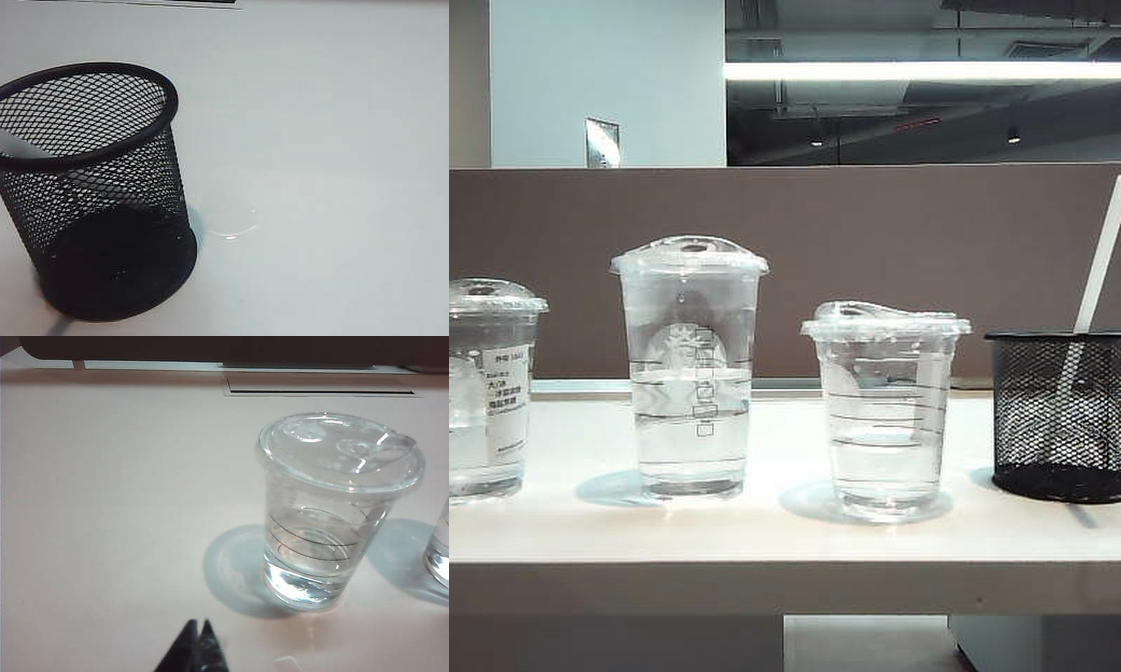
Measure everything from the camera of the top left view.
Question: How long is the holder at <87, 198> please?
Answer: ~5.1 inches

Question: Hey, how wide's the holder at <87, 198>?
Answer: ~3.0 inches

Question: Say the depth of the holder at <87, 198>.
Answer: ~8.2 inches

